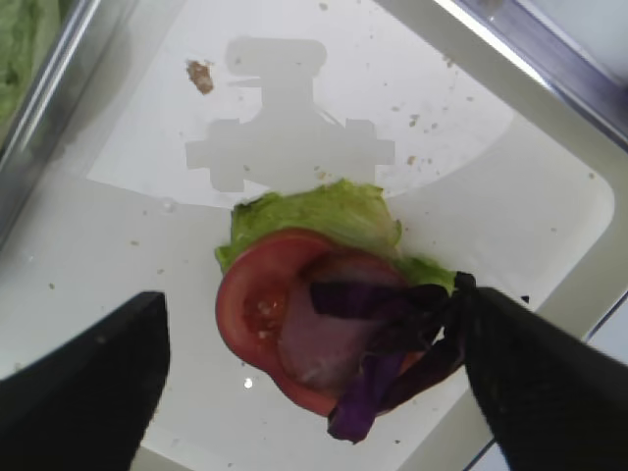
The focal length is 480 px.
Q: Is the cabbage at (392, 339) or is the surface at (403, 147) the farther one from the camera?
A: The surface at (403, 147).
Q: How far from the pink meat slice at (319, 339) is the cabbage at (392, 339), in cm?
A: 2.8 centimetres.
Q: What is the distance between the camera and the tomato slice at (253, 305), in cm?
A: 19.2 centimetres.
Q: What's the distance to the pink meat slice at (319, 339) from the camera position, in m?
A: 0.185 metres.
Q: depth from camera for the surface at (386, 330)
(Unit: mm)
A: 181 millimetres.
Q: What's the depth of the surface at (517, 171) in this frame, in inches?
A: 8.3 inches.
